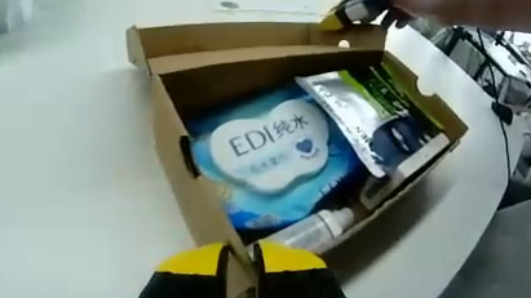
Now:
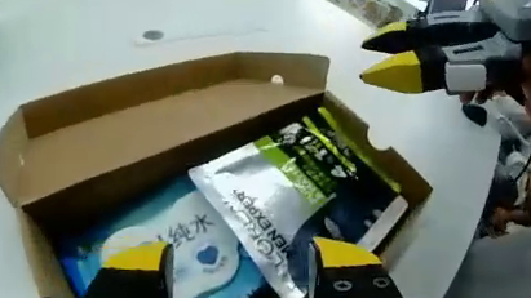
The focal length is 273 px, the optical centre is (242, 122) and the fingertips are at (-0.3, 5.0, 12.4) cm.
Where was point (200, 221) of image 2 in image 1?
[298, 119]
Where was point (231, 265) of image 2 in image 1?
[322, 155]
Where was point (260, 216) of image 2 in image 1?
[349, 115]
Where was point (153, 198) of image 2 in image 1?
[257, 99]
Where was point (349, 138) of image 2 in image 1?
[402, 86]
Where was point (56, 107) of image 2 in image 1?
[163, 36]
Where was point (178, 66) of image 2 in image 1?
[262, 23]
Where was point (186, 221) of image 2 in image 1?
[287, 118]
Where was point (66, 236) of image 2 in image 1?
[186, 118]
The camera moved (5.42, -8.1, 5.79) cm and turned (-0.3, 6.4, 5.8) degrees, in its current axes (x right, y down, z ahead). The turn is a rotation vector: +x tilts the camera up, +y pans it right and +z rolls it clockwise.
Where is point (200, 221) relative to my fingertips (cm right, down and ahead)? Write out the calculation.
Match in image 1: (298, 119)
Lens distortion: small
Corrected for the turn = (298, 119) rotated by (0.3, -6.4, -5.8) degrees = (266, 114)
Shift in y = 114 - 221 = -107 px
Pixels from centre = 114 - 122 = -8 px
Depth = (focal length * move down - pixels from centre * move ahead) / shift = (273 * (-8.1) - (-8) * 5.79) / (-107) = (-2211.3 - (-46.32)) / (-107) = -2164.98 / (-107) = 20.2 cm
Right of the camera ≈ -3.3 cm
Down from the camera ≈ 7.7 cm
From the fingertips = (right, down, depth) - fingertips = (-3.3, 7.7, 20.2) - (-0.3, 5.0, 12.4) = (-3.0, 2.7, 7.8) cm
Would the fingertips close on that exact spot? no
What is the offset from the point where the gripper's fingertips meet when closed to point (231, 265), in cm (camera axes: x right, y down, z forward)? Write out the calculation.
Match in image 1: (322, 155)
Lens distortion: too large to triangulate
Depth by eye ≈ 17.8 cm
Right of the camera ≈ -0.8 cm
Down from the camera ≈ 10.3 cm
From the fingertips = (right, down, depth) - fingertips = (-0.8, 10.3, 17.8) - (-0.3, 5.0, 12.4) = (-0.5, 5.3, 5.4) cm
Would the fingertips close on that exact spot? no
